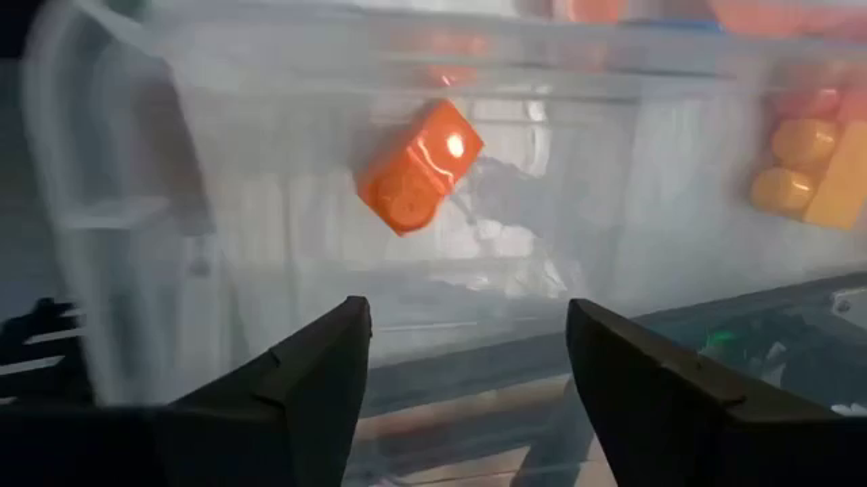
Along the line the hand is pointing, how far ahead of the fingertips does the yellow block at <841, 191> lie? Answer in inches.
6.7

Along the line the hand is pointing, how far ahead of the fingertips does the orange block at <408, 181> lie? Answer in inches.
3.8

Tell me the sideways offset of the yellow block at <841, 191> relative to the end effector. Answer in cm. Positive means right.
24.4

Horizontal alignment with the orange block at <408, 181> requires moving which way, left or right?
left

